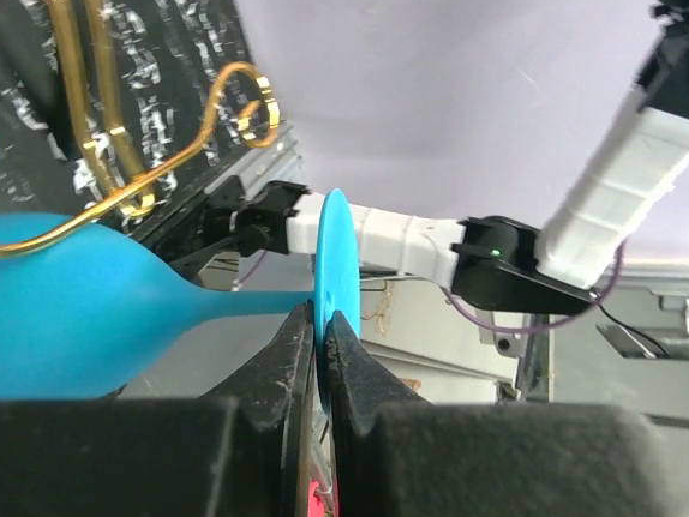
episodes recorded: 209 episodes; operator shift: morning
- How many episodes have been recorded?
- 209 episodes have been recorded.
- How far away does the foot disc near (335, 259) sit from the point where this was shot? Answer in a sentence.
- From the look of it, the foot disc near (335, 259) is 15.3 centimeters from the camera.
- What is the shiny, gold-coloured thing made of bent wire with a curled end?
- A gold wire rack or holder
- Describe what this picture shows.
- A dark gripper holds a blue wine glass by its base near a gold wire rack, with a white and black robot arm in the background.
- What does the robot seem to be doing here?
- Handling a wine glass at a wire rack
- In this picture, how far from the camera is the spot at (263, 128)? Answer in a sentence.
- Measured from the camera, the spot at (263, 128) is 76.4 centimeters away.
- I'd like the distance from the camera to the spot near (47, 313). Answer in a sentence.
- The spot near (47, 313) appears at a camera distance of 13.9 centimeters.
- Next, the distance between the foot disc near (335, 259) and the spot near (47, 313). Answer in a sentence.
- Between the foot disc near (335, 259) and the spot near (47, 313), the distance is 9.1 centimeters.
